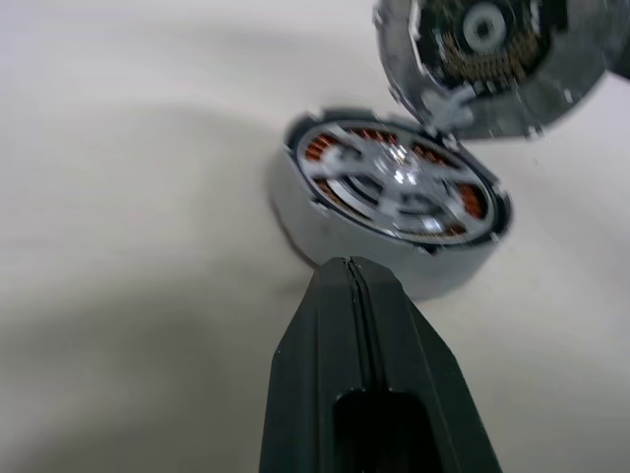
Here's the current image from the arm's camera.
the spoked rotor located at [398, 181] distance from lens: 6.2 inches.
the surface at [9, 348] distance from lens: 4.0 inches.
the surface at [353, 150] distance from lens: 6.5 inches.
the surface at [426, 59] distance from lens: 6.4 inches.
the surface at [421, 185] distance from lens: 6.3 inches.
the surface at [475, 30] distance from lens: 5.8 inches.
